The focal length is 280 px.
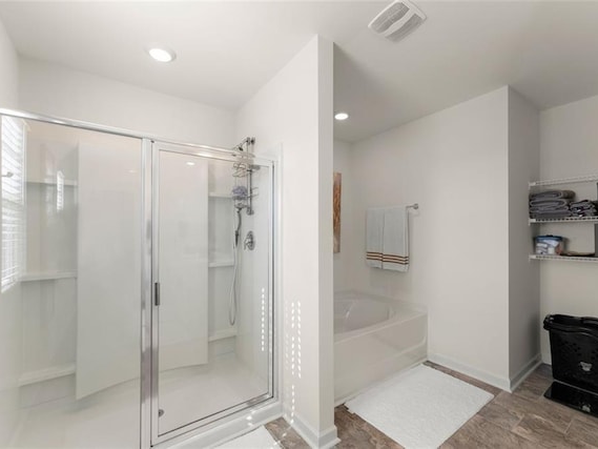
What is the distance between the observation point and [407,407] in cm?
200

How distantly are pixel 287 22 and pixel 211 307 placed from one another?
203 centimetres

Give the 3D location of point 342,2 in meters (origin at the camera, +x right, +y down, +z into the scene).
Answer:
(0.22, -1.15, 1.44)

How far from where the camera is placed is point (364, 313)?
10.4ft

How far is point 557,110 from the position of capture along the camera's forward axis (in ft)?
8.43

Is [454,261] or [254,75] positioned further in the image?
[454,261]

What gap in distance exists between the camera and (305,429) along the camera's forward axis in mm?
1734

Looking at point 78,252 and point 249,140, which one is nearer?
point 78,252

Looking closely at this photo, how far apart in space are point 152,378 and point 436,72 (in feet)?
9.30

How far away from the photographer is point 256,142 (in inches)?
94.4

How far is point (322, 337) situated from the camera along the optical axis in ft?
5.52

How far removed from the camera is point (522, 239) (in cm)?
238

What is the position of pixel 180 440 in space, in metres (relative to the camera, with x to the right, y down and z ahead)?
(-0.70, 1.26, 1.64)

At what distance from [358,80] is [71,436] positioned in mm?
3028

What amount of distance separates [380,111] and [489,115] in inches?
35.8

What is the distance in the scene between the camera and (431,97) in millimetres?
2442

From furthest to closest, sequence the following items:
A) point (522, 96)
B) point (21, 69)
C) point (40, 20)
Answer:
point (522, 96), point (21, 69), point (40, 20)

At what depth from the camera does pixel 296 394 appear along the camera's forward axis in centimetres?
185

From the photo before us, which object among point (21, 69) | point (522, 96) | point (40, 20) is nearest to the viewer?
point (40, 20)

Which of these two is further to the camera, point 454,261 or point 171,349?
point 454,261

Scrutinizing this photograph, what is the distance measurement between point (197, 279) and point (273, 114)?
1393 mm

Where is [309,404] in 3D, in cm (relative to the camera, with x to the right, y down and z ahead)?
(7, 111, 173)

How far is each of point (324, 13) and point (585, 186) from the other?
2.64 meters
